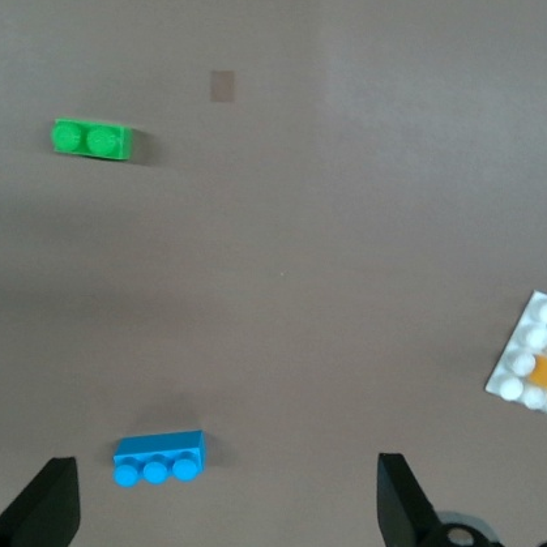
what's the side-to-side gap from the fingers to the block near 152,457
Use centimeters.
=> Left 11.0 centimetres
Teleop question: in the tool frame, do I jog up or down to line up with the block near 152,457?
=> Down
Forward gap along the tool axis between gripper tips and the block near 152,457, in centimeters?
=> ~36.7 centimetres
